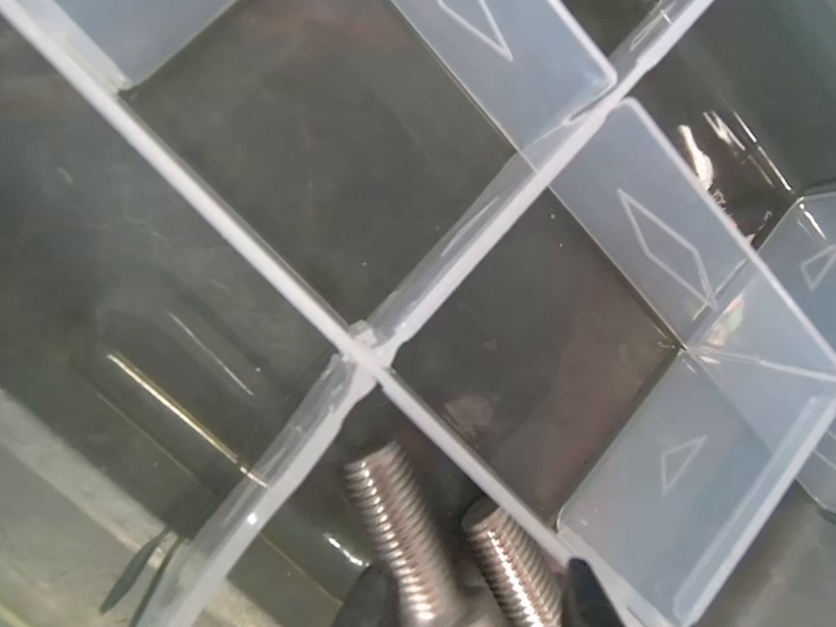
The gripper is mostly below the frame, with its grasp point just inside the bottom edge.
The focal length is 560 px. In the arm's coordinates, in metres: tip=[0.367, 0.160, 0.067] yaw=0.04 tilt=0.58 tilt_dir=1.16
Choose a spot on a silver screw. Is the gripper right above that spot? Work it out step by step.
Silver screw: at (447, 619)
Going straight down, the gripper lands at: (427, 519)
Gap right in the image ≈ 0.004 m
Gap up in the image ≈ -0.021 m
Image right, in the arm's axes = (cos(yaw), sin(yaw)) = (cos(0.04), sin(0.04)) = (0.999, 0.040)
Image up, in the arm's axes = (-sin(yaw), cos(yaw)) = (-0.040, 0.999)
Move = gap right * image right + gap up * image up = 0.004 * (0.999, 0.040) + (-0.021) * (-0.040, 0.999) = (0.005, -0.021) m
Goal = tip + move = (0.367, 0.160) + (0.005, -0.021) = (0.372, 0.139) m
Distance to move = sqrt(0.005^2 + (-0.021)^2) = 0.022 m
Lined up (within 0.02 m)? 0.022 >= 0.02, so no
